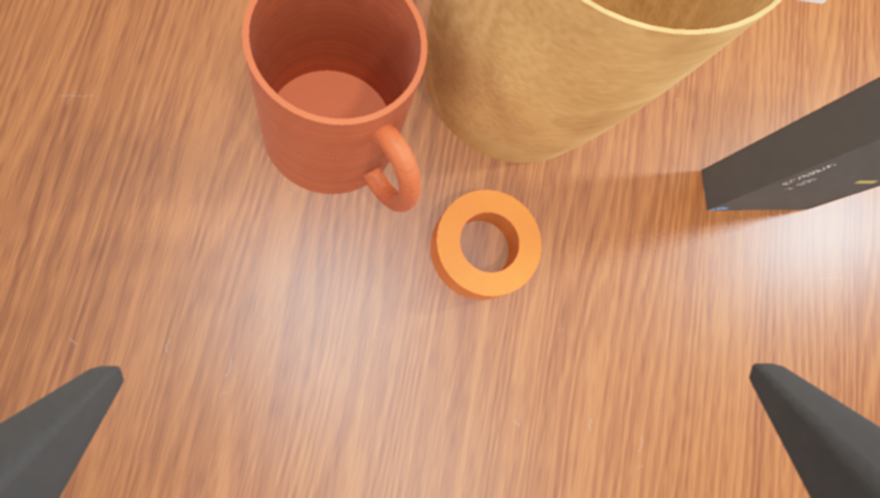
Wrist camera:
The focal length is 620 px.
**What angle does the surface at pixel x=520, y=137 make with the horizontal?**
85°

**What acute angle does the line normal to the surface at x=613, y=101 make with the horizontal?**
1°

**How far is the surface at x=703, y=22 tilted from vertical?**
2°

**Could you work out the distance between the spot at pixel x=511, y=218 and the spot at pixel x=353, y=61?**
11.6 cm

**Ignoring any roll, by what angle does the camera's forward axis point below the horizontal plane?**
74°

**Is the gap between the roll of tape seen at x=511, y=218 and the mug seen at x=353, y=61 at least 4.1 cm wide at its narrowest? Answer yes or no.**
No

